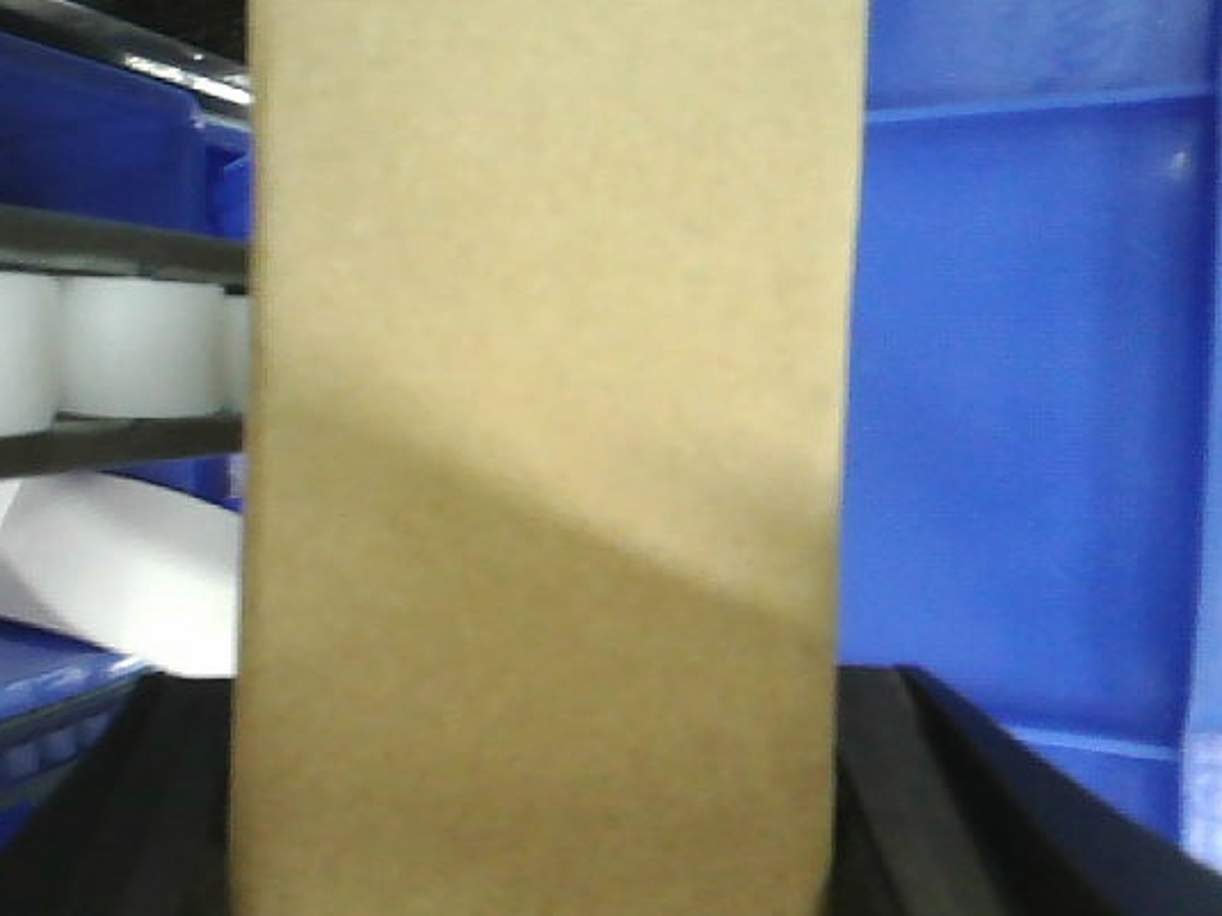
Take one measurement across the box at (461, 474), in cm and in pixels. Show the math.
Real size: about 4.5 cm
Endpoints: (252, 470), (839, 484)
Size in pixels = sqrt((839 - 252)^2 + (484 - 470)^2) = 587 px
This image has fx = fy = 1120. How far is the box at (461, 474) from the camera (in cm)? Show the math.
Depth = focal length * real size / size in pixels = 1120 * 4.5 / 587 = 8.6 cm
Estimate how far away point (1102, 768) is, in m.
0.23
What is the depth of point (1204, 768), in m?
0.22
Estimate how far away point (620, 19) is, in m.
0.09
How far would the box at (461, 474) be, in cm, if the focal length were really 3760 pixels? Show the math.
Depth = focal length * real size / size in pixels = 3760 * 4.5 / 587 = 28.8 cm
